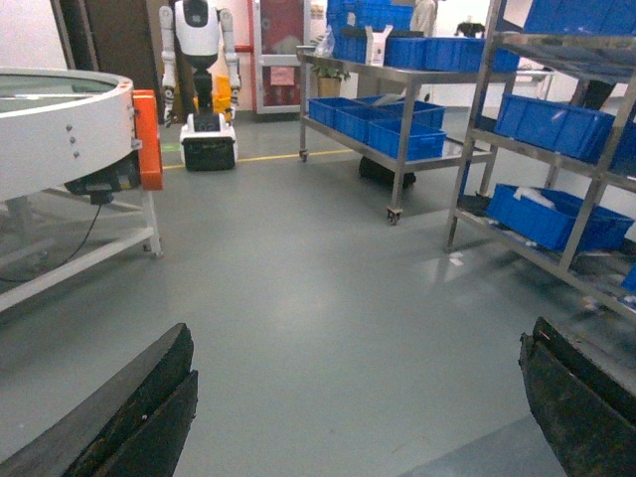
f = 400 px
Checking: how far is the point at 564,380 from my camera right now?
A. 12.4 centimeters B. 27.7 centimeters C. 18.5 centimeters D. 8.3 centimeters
D
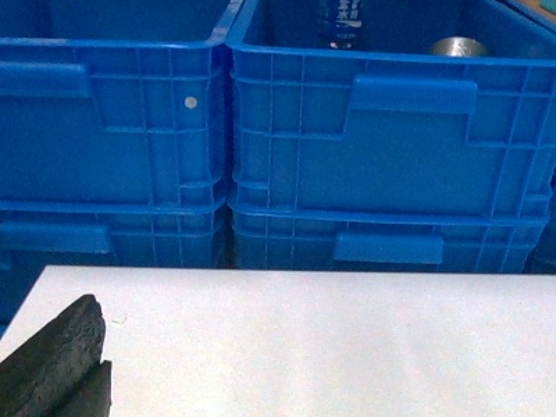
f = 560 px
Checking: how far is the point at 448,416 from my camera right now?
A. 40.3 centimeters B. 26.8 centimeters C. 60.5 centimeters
A
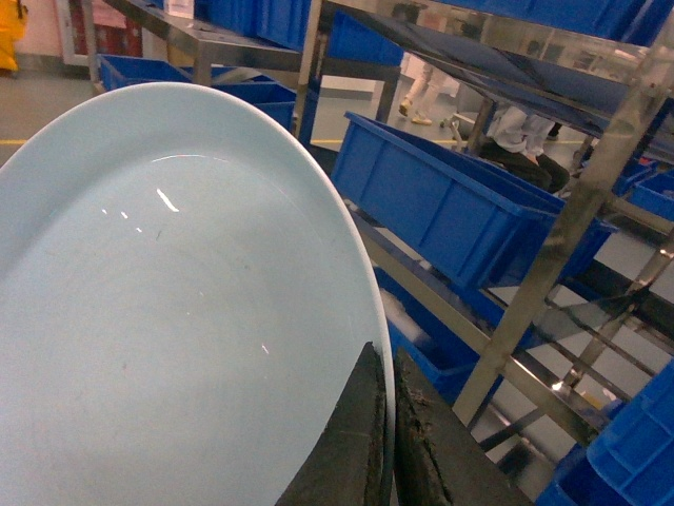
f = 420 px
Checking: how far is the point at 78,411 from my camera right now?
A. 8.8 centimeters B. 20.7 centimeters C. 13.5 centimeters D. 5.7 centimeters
C
